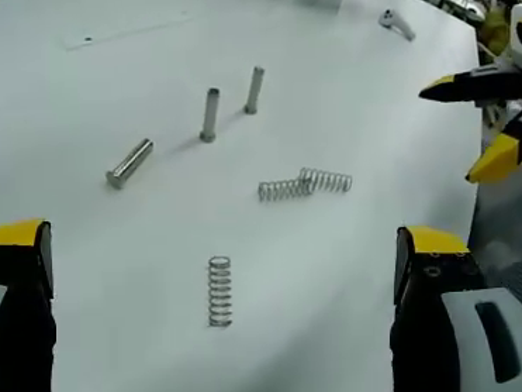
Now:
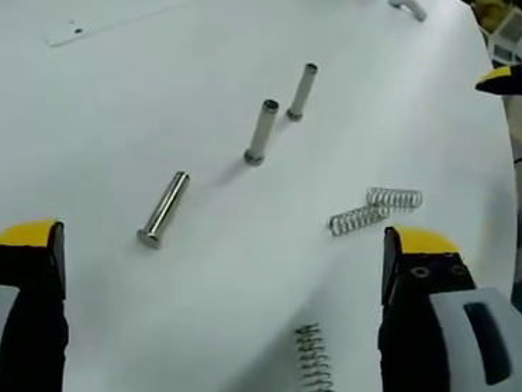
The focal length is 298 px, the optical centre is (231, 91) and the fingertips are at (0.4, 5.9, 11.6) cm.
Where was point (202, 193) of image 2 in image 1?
[162, 157]
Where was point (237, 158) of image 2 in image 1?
[194, 136]
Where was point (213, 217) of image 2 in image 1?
[166, 174]
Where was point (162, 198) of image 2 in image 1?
[129, 154]
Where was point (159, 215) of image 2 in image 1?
[125, 165]
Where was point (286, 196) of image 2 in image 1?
[228, 167]
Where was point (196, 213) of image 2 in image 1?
[155, 171]
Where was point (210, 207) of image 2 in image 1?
[167, 169]
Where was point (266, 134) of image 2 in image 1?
[213, 116]
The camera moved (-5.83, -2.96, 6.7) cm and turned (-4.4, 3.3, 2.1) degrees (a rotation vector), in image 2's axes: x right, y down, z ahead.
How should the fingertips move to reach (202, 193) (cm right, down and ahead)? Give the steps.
Same point in image 1: (162, 157)
Lens distortion: small
Without the rotation = (162, 157) rotated by (4.4, -3.3, -2.1) degrees = (147, 137)
Shift in y = 137 − 193 = -56 px
Pixels from centre = 137 − 91 = 46 px
Depth = (focal length × move down − pixels from centre × move ahead) ÷ shift = (298 × (-2.96) − 46 × 6.7) ÷ (-56) = (-882.08 − 308.2) ÷ (-56) = -1190.28 ÷ (-56) = 21.3 cm
Right of the camera ≈ -2.1 cm
Down from the camera ≈ 7.6 cm
Offset = (right, down, depth) − fingertips = (-2.1, 7.6, 21.3) − (0.4, 5.9, 11.6) = (-2.5, 1.7, 9.7) cm
Between the fingers? no
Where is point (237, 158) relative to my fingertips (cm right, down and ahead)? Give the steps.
Same point in image 1: (194, 136)
Lens distortion: small
Without the rotation = (194, 136) rotated by (4.4, -3.3, -2.1) degrees = (178, 115)
Shift in x = 178 − 237 = -59 px
Pixels from centre = 178 − 231 = -53 px
Depth = (focal length × move right − pixels from centre × move ahead) ÷ shift = (298 × (-5.83) − (-53) × 6.7) ÷ (-59) = (-1737.34 − (-355.1)) ÷ (-59) = -1382.24 ÷ (-59) = 23.4 cm
Right of the camera = (x − centre x) × depth ÷ focal length = (237 − 231) × 23.4 ÷ 298 = 0.5 cm
Down from the camera = (y − centre y) × depth ÷ focal length = (158 − 91) × 23.4 ÷ 298 = 5.3 cm
Offset = (right, down, depth) − fingertips = (0.5, 5.3, 23.4) − (0.4, 5.9, 11.6) = (0.1, -0.6, 11.8) cm
Between the fingers? no
